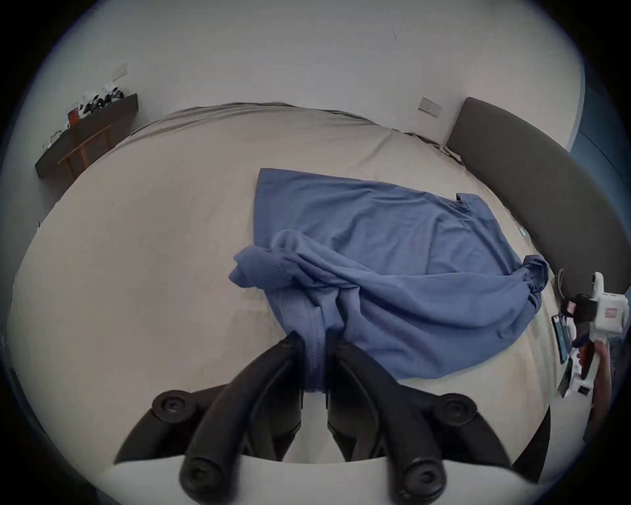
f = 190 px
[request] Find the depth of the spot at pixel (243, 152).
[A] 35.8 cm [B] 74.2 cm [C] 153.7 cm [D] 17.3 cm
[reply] A
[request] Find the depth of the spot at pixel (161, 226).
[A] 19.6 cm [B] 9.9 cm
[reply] A
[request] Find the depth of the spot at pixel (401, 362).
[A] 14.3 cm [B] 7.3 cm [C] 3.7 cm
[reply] A
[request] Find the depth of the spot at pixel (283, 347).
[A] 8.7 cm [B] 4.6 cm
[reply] A
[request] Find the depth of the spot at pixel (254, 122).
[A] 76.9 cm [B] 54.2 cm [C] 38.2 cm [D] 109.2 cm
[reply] B
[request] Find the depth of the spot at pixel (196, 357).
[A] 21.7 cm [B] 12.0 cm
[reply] B
